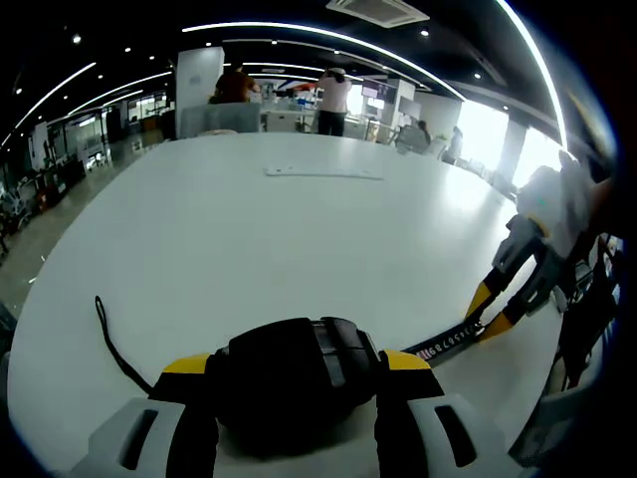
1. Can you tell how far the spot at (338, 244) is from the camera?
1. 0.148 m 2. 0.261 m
2
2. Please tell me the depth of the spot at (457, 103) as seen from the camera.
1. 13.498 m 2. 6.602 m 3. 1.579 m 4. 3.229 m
4
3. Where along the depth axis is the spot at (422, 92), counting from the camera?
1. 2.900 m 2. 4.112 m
2
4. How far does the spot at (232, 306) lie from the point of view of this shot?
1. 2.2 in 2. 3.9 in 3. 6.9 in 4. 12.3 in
3
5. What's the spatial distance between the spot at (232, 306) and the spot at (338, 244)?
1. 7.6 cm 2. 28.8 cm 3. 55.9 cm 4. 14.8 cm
4
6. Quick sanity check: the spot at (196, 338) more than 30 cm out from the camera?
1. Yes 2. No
2
